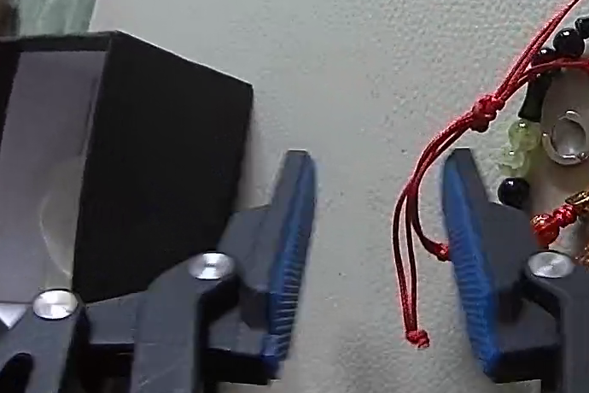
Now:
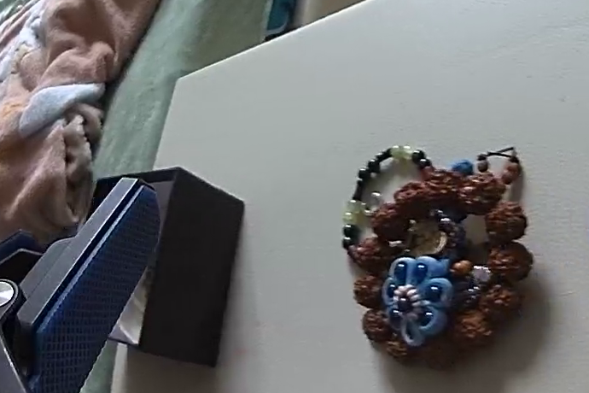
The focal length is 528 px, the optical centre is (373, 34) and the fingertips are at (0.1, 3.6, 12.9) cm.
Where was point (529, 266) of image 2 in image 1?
out of view
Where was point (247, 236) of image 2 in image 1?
[256, 145]
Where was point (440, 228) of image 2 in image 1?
out of view
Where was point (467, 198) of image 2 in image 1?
out of view
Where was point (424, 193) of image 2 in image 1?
out of view
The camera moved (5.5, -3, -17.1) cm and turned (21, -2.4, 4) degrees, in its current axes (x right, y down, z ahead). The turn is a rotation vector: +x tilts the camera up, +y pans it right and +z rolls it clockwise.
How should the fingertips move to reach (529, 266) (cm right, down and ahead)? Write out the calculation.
Match in image 1: out of view, so can't triangulate
Depth ≈ 19.5 cm
Right of the camera ≈ 6.4 cm
Down from the camera ≈ 9.5 cm
From the fingertips = (right, down, depth) − fingertips = (6.4, 9.5, 19.5) − (0.1, 3.6, 12.9) = (6.3, 5.9, 6.6) cm
Is that point where the fingertips would close? no
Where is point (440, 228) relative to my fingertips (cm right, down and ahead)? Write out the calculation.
Match in image 1: out of view, so can't triangulate
Depth ≈ 22.9 cm
Right of the camera ≈ 3.1 cm
Down from the camera ≈ 8.9 cm
From the fingertips = (right, down, depth) − fingertips = (3.1, 8.9, 22.9) − (0.1, 3.6, 12.9) = (3.0, 5.3, 10.0) cm
Is that point where the fingertips would close? no
